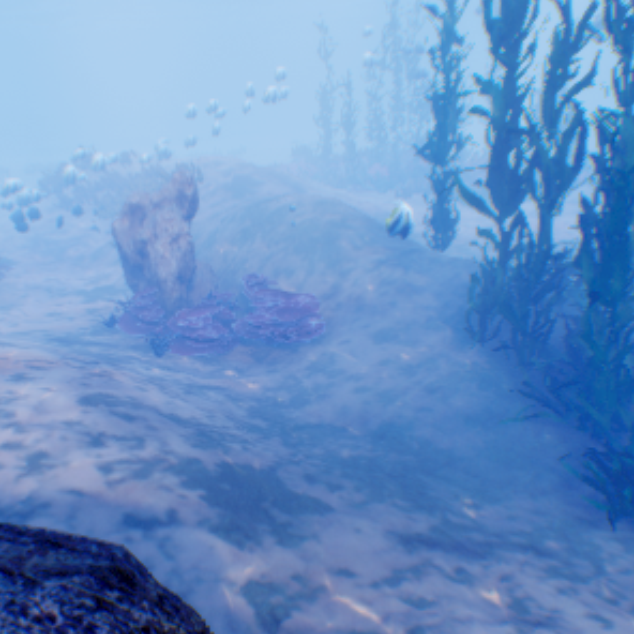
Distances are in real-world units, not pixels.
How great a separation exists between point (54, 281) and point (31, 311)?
8.87ft

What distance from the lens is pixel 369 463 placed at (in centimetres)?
801

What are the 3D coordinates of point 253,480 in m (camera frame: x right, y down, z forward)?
(-0.61, 1.52, 6.20)

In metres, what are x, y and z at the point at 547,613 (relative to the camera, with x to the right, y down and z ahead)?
(1.62, 2.15, 5.04)

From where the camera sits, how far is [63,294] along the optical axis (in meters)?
16.4

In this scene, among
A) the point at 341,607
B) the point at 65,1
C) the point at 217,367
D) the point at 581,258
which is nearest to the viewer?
the point at 341,607

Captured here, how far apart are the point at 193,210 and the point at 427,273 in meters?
4.64

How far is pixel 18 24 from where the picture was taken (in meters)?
74.1

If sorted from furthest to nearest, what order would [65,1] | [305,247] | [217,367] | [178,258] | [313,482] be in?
[65,1], [305,247], [178,258], [217,367], [313,482]

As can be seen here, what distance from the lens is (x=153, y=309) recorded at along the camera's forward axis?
13.1 metres

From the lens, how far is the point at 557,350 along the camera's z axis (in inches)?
416

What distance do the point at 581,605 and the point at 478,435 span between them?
379 centimetres

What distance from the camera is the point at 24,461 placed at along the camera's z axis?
5576 mm

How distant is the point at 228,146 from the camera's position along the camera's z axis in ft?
191

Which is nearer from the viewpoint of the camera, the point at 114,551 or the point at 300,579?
the point at 114,551

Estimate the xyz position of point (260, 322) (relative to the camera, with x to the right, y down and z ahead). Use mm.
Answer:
(-1057, 127, 12015)

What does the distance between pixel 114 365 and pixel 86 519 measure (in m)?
4.89

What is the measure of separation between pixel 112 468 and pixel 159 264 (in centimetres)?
761

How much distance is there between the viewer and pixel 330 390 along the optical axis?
10240 mm

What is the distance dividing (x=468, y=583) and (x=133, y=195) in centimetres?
1044

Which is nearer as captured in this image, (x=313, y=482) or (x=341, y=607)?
(x=341, y=607)

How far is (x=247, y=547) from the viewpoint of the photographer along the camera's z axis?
200 inches

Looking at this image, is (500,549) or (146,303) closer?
(500,549)
